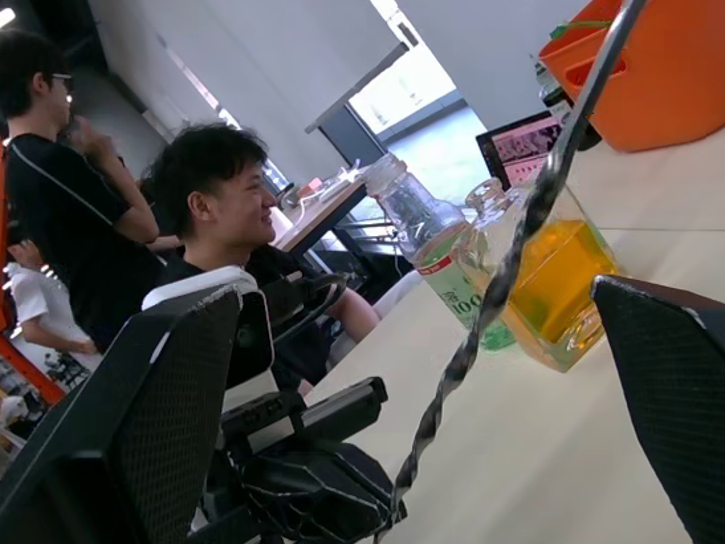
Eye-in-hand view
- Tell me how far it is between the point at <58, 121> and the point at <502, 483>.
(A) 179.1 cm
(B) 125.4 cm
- B
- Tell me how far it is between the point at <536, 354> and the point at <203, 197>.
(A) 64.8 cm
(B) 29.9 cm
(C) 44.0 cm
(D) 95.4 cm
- A
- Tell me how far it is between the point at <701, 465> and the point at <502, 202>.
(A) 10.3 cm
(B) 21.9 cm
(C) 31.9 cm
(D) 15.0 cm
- C
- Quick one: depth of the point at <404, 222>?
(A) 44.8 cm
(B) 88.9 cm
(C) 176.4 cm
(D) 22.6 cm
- A
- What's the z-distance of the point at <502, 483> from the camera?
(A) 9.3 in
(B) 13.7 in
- B
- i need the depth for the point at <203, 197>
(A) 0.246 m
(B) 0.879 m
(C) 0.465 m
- B
